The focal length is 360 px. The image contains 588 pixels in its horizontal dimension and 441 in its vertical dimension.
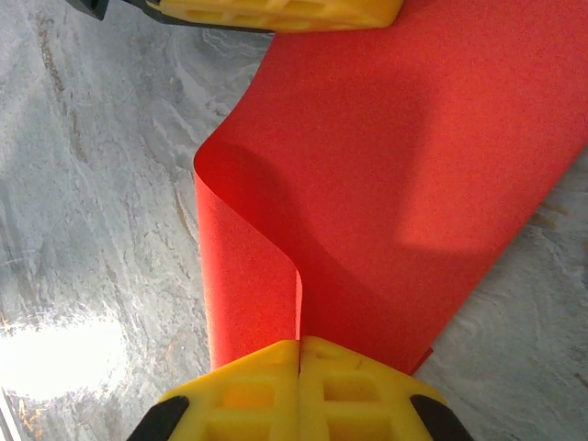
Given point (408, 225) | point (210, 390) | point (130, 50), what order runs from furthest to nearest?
point (130, 50) > point (408, 225) > point (210, 390)

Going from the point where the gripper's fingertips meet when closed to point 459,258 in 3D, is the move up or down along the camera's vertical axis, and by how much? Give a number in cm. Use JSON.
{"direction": "up", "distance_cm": 2.7}

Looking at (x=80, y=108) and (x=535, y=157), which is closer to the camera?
(x=535, y=157)

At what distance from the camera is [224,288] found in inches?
4.65

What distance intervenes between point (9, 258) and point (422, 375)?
0.27 m

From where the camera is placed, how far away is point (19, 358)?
0.729ft

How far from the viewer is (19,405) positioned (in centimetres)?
21.8

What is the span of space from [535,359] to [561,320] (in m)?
0.01

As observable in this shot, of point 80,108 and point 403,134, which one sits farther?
point 80,108

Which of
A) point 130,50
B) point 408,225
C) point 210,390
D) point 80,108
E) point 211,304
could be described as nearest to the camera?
point 210,390

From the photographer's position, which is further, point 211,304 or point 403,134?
point 211,304

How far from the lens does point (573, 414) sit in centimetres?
7.5

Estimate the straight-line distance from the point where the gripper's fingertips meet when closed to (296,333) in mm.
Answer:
13

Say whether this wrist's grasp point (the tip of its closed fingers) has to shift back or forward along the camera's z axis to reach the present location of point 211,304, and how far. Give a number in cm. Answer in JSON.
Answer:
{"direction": "forward", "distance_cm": 3.2}

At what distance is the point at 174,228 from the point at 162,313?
0.04 meters

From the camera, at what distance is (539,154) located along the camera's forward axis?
0.08 meters

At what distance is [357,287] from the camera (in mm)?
97

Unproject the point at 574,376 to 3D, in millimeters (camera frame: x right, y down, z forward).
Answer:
(60, 33, 76)

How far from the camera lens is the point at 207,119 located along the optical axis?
0.462ft

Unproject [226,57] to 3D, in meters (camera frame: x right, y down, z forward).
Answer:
(-0.026, -0.063, 0.137)

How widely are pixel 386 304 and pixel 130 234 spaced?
124mm

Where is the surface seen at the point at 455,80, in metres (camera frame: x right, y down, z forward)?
(0.039, -0.034, 0.086)

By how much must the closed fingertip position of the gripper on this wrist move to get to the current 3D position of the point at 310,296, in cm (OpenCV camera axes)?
(0.4, -1.4, 1.1)

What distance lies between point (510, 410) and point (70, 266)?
206 millimetres

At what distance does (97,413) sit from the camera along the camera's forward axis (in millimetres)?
172

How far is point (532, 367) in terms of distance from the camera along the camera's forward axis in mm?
80

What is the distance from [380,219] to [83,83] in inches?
7.43
